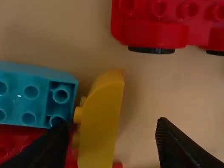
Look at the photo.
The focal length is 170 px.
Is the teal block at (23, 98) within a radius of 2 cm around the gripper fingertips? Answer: No.
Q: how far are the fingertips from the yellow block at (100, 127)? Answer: Estimated at 1 cm.
